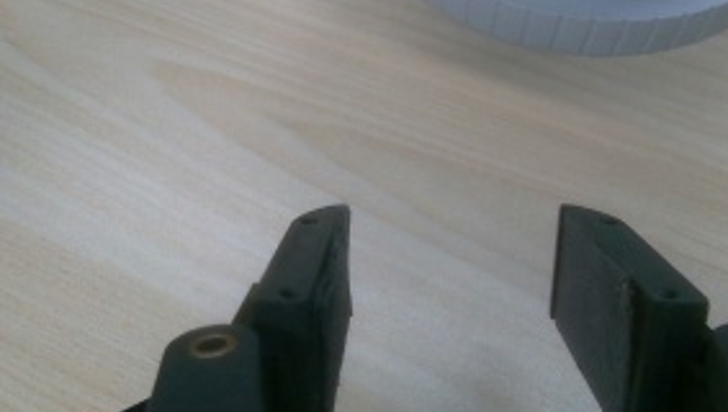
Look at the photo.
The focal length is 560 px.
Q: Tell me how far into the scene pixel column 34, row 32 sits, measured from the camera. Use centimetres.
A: 19.4 cm.
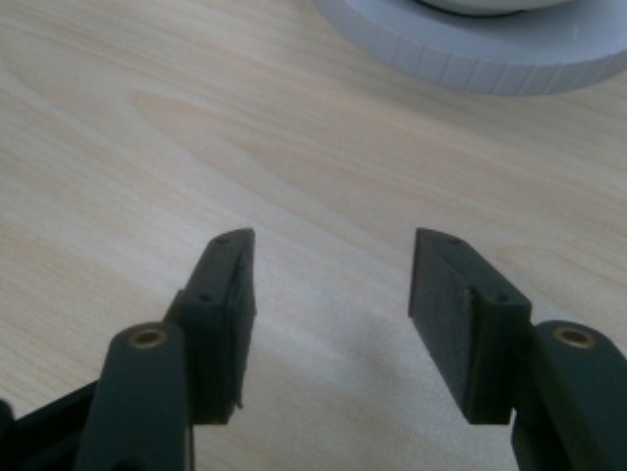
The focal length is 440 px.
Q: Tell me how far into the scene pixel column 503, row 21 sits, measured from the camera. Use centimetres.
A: 16.8 cm.
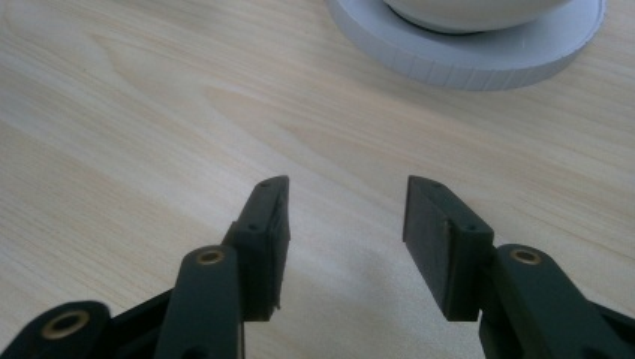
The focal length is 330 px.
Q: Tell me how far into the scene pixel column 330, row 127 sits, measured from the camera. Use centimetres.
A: 16.4 cm.
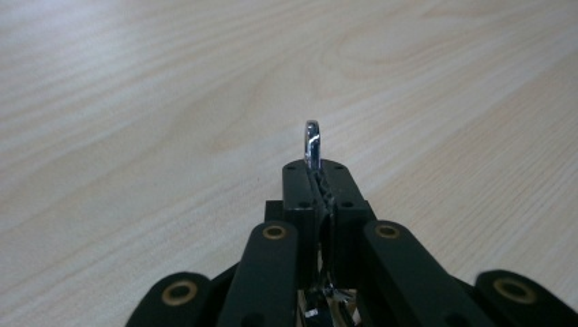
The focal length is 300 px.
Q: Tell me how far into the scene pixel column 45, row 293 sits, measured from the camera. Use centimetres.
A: 9.9 cm.
